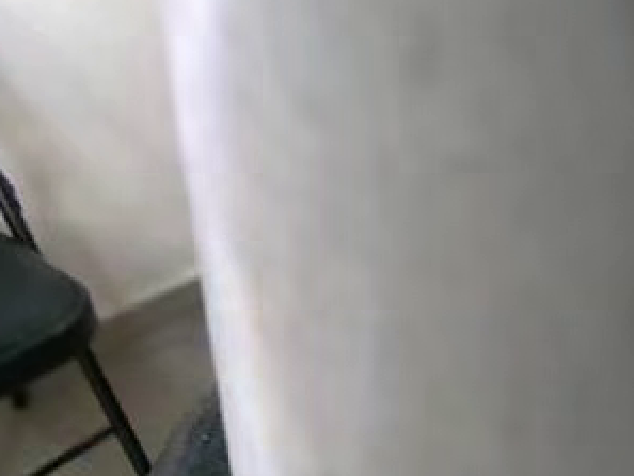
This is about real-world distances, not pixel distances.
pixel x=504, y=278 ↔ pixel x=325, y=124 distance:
0.015 m
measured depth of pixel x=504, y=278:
0.054 m
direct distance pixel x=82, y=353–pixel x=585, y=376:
0.853 m
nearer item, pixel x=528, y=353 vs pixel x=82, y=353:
pixel x=528, y=353
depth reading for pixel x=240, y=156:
0.058 m
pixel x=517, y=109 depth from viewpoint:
0.052 m
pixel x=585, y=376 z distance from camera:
0.054 m
